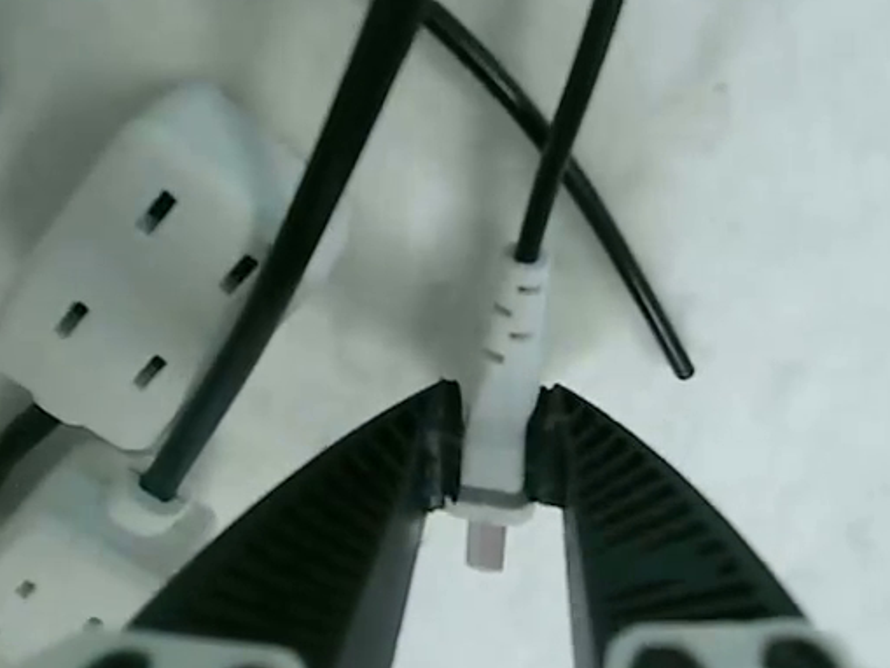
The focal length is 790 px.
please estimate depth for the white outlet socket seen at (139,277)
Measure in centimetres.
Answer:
Estimated at 10.7 centimetres.
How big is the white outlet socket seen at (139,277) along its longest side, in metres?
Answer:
I'd guess 0.052 metres.
